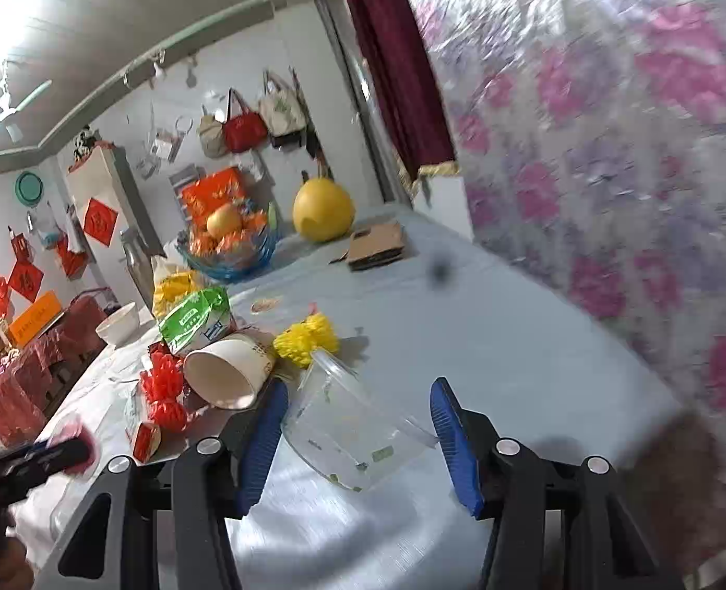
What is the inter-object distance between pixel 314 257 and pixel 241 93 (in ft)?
7.455

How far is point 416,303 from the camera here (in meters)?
0.327

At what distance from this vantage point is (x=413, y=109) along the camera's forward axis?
0.909 metres

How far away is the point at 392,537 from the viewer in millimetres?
128

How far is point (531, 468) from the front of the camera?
64 millimetres

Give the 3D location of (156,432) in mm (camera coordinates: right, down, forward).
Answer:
(-180, 118, 220)

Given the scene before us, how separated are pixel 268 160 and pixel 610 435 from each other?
262.2cm

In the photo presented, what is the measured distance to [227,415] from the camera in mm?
255

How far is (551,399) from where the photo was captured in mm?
159

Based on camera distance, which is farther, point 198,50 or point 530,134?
point 198,50

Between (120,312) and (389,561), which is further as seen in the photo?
(120,312)

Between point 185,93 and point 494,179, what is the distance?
2.622 m

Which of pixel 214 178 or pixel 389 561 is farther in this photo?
pixel 214 178

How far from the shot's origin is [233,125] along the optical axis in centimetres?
206.0

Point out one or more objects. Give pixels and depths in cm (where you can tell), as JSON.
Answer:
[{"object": "tipped paper cup", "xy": [228, 372]}, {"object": "green packet", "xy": [194, 319], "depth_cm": 28.6}, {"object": "clear plastic container", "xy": [359, 428]}]

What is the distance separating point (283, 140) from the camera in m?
2.219

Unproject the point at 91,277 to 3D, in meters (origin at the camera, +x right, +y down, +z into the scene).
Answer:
(-2.605, -0.191, 2.265)

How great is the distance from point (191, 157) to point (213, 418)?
2.599 meters
